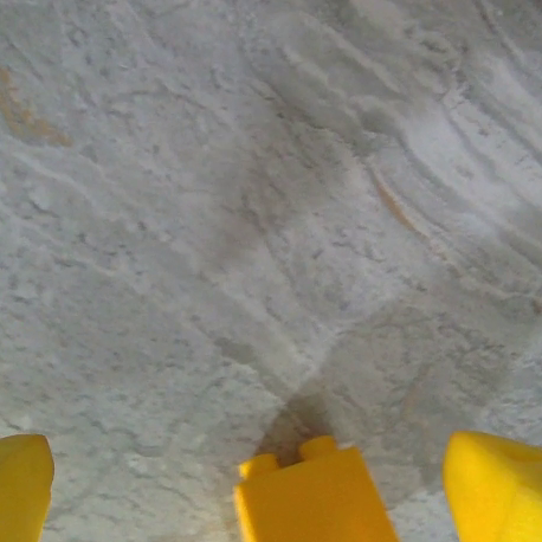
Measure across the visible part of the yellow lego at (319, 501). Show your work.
Physical size ~ 3.4 cm
Endpoints: (236, 501), (381, 501)
Apparent size = 381 - 236 = 145 px
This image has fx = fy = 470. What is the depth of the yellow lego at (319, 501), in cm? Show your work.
Distance from the camera = focal length * physical size / apparent size = 470 * 3.4 / 145 = 11.0 cm
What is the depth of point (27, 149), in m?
0.10
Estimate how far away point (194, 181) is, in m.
0.11
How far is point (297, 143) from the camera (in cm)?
11.6
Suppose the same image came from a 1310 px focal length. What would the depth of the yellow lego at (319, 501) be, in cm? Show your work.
Distance from the camera = focal length * physical size / apparent size = 1310 * 3.4 / 145 = 30.7 cm
